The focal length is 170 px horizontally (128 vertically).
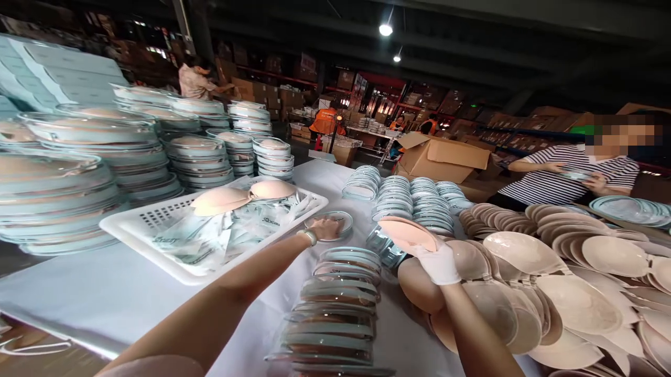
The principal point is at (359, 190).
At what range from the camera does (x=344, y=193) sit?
0.831m

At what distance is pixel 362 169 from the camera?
986mm

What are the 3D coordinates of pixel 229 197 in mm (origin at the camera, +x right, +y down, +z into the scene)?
(-371, 27, 474)

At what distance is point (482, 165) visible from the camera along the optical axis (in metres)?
1.772

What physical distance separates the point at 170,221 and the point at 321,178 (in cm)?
62.6

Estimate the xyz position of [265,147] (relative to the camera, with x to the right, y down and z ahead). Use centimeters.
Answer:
(-37.6, -22.5, 66.2)

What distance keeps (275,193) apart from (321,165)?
682 millimetres

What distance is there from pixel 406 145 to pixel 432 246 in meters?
1.776

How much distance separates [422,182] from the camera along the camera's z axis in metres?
1.007

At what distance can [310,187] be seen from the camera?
0.841 metres

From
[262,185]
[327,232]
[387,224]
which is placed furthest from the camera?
[262,185]

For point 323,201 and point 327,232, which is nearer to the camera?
point 327,232

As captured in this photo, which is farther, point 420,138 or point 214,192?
point 420,138

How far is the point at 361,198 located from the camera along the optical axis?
32.89 inches

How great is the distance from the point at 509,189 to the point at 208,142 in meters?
1.807

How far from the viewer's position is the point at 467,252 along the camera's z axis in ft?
1.486

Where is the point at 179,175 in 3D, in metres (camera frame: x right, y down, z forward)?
(-0.638, -0.069, 0.585)

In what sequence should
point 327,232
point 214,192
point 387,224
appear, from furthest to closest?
point 214,192 → point 327,232 → point 387,224

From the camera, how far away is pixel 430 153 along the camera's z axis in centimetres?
166.0

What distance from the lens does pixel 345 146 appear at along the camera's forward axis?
2566 millimetres

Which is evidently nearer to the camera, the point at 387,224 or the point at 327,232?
the point at 387,224

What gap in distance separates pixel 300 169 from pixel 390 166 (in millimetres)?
3099

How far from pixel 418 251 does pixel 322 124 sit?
11.156 feet
